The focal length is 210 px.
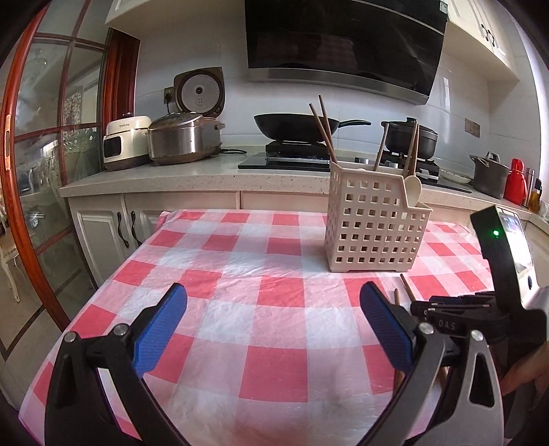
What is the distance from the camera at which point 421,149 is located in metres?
0.60

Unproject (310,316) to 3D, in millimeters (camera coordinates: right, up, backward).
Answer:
(42, -102, -220)

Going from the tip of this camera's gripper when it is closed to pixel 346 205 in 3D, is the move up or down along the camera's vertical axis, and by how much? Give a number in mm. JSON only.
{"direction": "up", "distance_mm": 60}

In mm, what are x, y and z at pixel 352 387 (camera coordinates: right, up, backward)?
(68, -141, -135)

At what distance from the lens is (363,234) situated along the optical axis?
0.873 feet

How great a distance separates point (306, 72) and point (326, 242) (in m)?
0.83

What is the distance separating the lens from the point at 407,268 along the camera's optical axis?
0.930 feet

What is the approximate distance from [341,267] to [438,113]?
1258 millimetres

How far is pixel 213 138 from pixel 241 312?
746 millimetres

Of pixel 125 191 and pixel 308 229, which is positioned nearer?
pixel 308 229

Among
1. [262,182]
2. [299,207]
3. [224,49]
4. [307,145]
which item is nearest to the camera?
[262,182]

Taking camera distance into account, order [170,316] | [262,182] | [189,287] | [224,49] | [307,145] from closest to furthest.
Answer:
1. [170,316]
2. [189,287]
3. [262,182]
4. [307,145]
5. [224,49]

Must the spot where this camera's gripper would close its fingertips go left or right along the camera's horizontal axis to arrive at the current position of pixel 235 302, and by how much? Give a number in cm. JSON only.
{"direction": "left", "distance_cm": 4.5}

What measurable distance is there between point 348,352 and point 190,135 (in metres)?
0.76

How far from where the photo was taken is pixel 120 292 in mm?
229

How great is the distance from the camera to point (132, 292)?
0.23 metres

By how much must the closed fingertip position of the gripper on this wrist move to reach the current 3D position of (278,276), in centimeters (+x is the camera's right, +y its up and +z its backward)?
(0.7, -3.6, -15.8)

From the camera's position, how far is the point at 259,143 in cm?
101.1

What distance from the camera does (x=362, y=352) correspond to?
0.557 ft

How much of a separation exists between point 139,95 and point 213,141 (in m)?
0.72

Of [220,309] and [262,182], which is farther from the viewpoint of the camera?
[262,182]

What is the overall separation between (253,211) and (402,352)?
0.47m

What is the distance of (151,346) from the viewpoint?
2.63 inches

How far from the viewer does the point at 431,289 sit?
0.796 feet

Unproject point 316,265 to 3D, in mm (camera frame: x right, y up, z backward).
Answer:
(65, -60, -315)

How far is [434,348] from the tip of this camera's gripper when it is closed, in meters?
0.10

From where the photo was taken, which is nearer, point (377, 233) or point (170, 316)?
point (170, 316)
